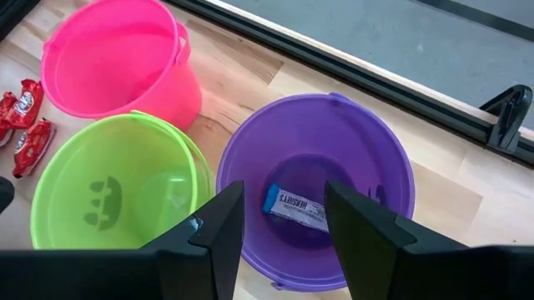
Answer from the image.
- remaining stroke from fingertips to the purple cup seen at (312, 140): 19 centimeters
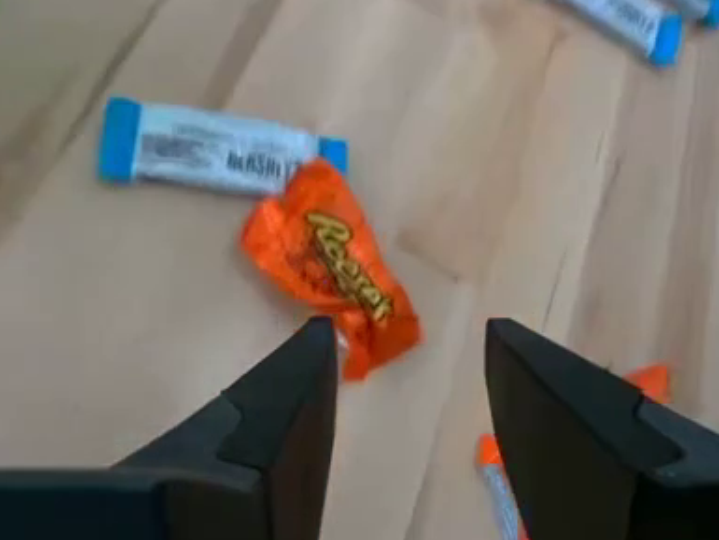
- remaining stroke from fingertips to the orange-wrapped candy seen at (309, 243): 11 centimeters
